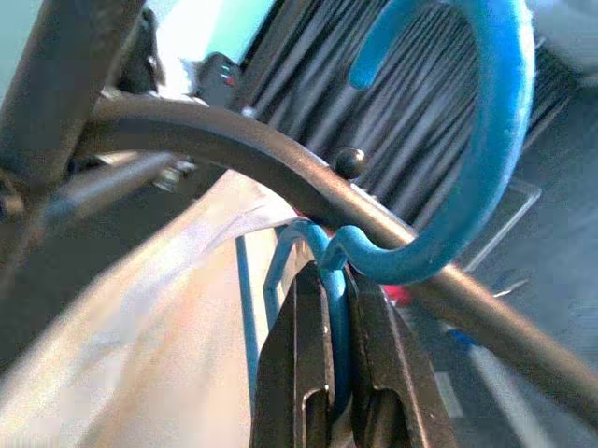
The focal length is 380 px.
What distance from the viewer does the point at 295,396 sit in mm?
63

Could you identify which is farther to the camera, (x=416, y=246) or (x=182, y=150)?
(x=182, y=150)

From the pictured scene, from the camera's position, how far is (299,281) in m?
0.089

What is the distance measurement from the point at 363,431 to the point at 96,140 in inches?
3.64

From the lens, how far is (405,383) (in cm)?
6.6

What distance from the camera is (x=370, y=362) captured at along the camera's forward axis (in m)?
0.067

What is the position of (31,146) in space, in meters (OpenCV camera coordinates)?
(-0.061, -0.017, 0.086)

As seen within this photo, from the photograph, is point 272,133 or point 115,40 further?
point 272,133

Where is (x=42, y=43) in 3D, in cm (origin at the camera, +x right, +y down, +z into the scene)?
(-4.9, -3.4, 7.2)

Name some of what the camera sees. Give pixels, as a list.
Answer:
- blue hanger (486, 141)

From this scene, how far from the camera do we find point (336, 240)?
81mm

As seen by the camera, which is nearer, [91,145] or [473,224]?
[473,224]

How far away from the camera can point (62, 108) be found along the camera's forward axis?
0.079 m

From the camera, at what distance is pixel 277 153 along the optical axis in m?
0.101

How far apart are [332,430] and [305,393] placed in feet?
0.039

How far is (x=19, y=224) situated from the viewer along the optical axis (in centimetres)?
10.3
